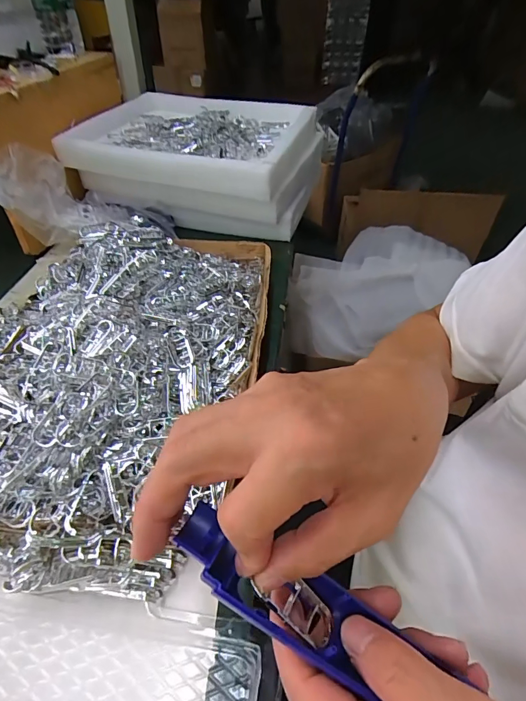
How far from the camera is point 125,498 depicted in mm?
308

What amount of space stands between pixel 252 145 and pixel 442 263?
0.677 m

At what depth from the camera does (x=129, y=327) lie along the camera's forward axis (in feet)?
1.337

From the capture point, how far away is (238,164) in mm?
549

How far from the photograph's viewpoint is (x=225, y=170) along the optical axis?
55.2 centimetres

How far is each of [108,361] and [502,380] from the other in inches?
13.70

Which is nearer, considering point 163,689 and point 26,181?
point 163,689

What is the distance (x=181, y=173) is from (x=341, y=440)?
1.733 feet

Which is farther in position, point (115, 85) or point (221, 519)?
point (115, 85)

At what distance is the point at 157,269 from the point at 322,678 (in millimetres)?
428

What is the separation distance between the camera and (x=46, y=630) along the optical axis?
0.270 meters

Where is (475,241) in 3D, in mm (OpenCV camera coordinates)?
(789, -404, 1465)

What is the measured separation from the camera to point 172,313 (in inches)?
17.16

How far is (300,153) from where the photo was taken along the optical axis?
63.1 cm

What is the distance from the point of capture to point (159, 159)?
57.3 centimetres

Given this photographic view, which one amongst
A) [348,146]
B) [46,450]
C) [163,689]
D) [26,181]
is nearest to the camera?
[163,689]

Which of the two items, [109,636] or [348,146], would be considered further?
[348,146]

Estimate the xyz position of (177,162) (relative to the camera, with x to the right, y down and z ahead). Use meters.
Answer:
(-0.123, -0.271, 0.568)

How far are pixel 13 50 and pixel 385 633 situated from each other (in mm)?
905

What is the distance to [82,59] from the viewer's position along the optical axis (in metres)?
0.695

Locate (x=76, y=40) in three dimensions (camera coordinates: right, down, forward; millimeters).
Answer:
(-322, -537, 682)

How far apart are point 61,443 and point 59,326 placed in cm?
14.7

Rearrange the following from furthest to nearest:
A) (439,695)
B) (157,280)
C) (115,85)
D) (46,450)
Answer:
(115,85) → (157,280) → (46,450) → (439,695)
